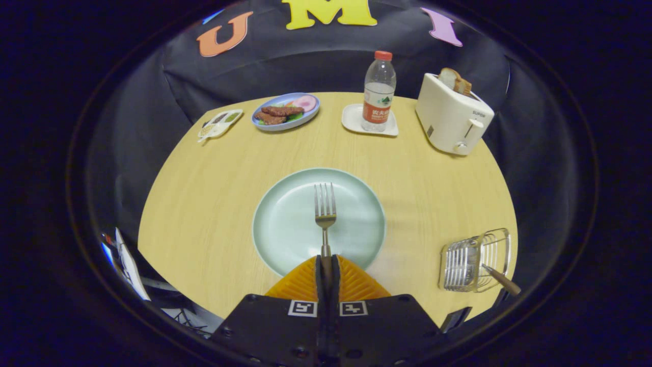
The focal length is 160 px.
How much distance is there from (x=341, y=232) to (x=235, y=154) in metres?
0.344

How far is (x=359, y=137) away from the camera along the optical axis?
1.207 ft

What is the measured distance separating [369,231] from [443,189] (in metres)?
0.184

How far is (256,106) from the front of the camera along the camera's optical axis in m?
0.498

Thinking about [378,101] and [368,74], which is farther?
[378,101]

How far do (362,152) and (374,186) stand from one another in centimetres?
9.8

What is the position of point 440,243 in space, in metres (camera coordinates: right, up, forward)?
(0.186, -0.111, 0.215)

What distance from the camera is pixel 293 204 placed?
277 mm

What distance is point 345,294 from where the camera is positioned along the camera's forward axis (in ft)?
0.248

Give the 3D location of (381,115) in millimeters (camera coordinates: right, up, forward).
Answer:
(112, 179, 319)

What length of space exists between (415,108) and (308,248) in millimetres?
550

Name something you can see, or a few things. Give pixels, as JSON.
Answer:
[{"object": "fork", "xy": [325, 214]}]

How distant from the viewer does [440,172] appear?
0.972ft

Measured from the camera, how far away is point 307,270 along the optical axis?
0.354ft

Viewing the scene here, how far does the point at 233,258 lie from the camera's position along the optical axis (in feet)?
0.748

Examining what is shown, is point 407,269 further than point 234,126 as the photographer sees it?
No

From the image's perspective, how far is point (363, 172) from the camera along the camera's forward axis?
12.33 inches

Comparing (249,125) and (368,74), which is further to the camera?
(249,125)
